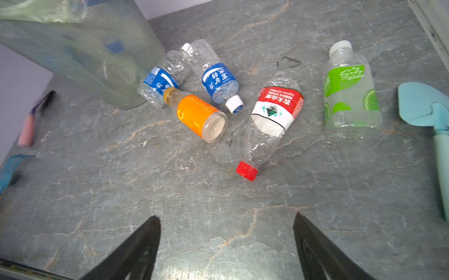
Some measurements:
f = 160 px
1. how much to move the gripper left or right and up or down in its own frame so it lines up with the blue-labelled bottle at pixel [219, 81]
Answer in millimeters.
11 millimeters left / 39 millimeters up
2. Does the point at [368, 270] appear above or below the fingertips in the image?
below
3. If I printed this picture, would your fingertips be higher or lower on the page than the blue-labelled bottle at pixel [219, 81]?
lower
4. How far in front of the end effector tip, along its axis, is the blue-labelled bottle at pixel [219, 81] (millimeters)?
246 millimeters
